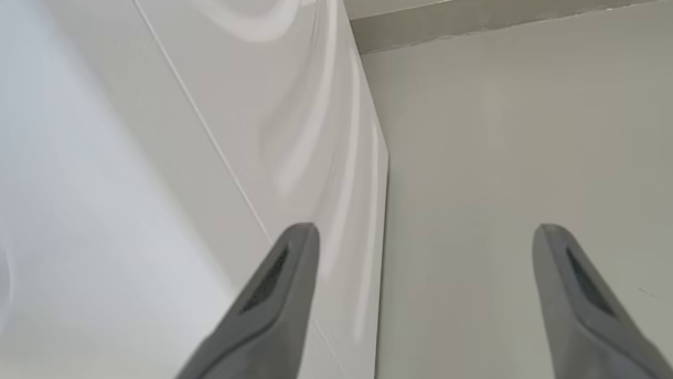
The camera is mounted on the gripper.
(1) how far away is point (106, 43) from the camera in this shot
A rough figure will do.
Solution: 22 centimeters.
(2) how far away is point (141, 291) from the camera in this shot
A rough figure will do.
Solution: 29 centimeters.
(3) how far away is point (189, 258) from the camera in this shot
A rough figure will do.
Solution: 27 centimeters.
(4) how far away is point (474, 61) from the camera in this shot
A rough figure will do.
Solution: 92 centimeters.
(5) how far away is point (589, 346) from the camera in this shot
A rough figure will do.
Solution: 7 centimeters.
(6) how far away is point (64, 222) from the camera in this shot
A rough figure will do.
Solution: 26 centimeters.
